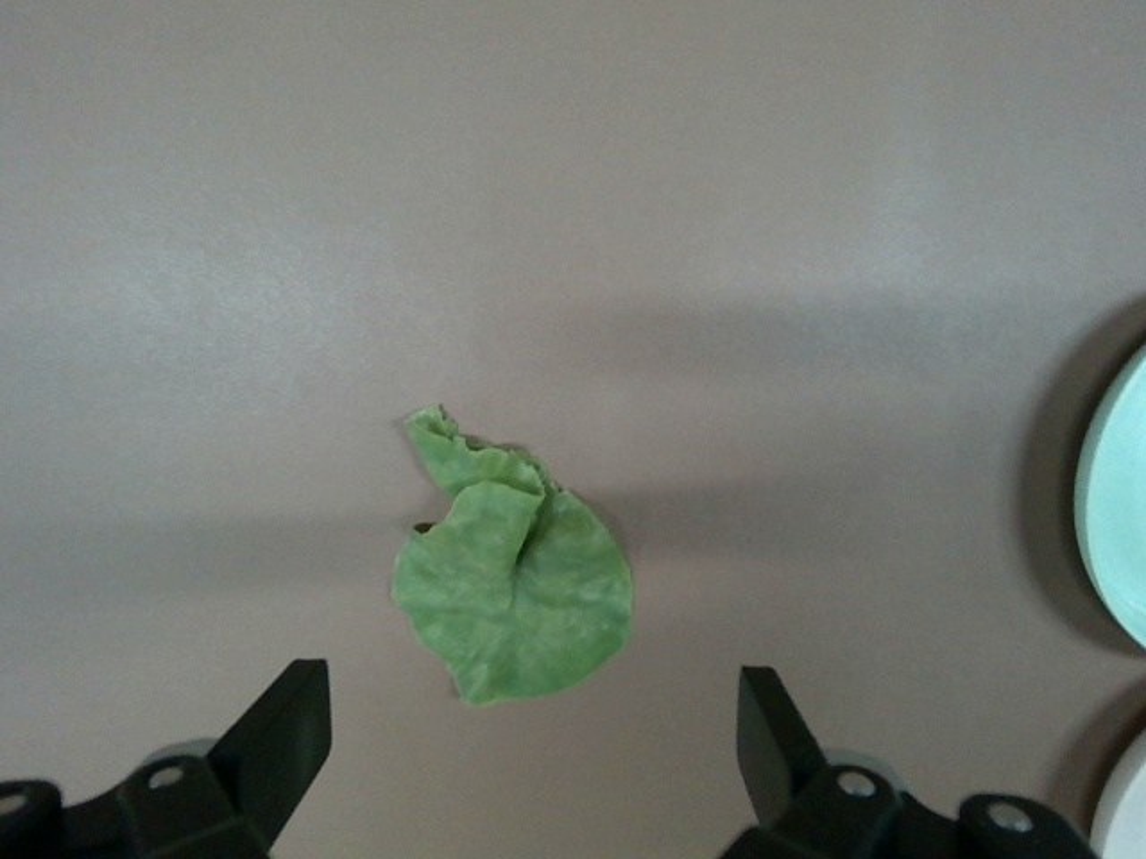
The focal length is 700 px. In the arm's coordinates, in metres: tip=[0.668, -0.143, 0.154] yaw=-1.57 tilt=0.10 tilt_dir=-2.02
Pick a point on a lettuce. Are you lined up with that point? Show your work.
Lettuce: pixel (509, 584)
Going straight down, the gripper lands at: (526, 534)
Gap right in the image ≈ -0.008 m
Gap up in the image ≈ -0.024 m
Image right, in the arm's axes = (cos(yaw), sin(yaw)) = (cos(-1.57), sin(-1.57)) = (0.001, -1.000)
Image up, in the arm's axes = (-sin(yaw), cos(yaw)) = (1.000, 0.001)
Move = gap right × image right + gap up × image up = -0.008 × (0.001, -1.000) + (-0.024) × (1.000, 0.001) = (-0.024, 0.008) m
New position = tip + move = (0.668, -0.143) + (-0.024, 0.008) = (0.644, -0.135) m
Distance to move = √((-0.024)² + 0.008²) = 0.025 m
Lined up (within 0.02 m)? 0.025 ≥ 0.02, so no
